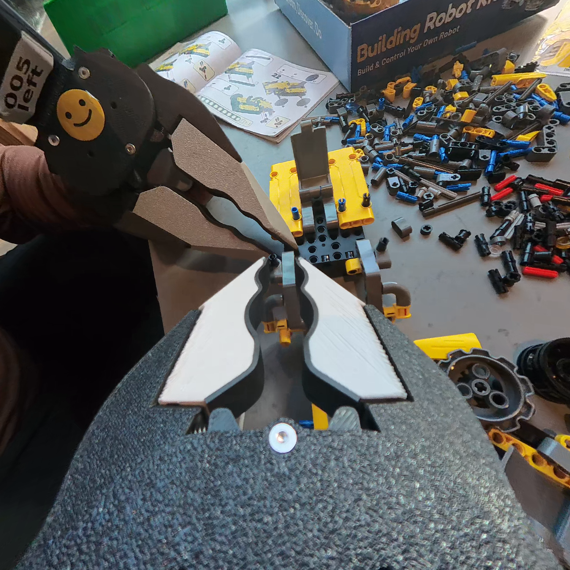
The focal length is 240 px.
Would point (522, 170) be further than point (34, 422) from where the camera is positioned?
No

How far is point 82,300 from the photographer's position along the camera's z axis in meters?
0.334

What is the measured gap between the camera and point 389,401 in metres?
0.064

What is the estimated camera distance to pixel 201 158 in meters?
0.146

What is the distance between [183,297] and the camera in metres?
0.205

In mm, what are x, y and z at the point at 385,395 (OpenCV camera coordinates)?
(27, 30, 64)

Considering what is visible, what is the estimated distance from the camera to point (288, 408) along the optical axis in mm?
151

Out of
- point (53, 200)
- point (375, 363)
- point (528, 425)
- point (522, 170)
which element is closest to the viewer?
point (375, 363)

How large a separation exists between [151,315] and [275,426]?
1.253 feet

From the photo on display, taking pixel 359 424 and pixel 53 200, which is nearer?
pixel 359 424

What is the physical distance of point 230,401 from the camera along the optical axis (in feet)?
0.216

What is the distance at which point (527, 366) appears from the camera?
0.129 m

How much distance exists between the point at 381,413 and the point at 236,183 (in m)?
0.141

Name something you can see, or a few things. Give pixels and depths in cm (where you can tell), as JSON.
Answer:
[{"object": "open booklet", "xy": [246, 83], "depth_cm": 31.4}, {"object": "green bin", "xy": [139, 28], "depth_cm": 40.7}, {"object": "upright dark grey beam", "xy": [290, 283], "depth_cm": 13.4}, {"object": "dark blue box", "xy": [416, 40], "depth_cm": 23.9}, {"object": "small black pin", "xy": [273, 257]}]

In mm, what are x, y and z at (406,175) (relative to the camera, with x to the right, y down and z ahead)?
(103, -93, 203)

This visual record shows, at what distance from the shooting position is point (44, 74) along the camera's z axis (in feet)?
0.404

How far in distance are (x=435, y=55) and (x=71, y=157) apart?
35.3 cm

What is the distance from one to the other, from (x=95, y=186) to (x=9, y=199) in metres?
0.197
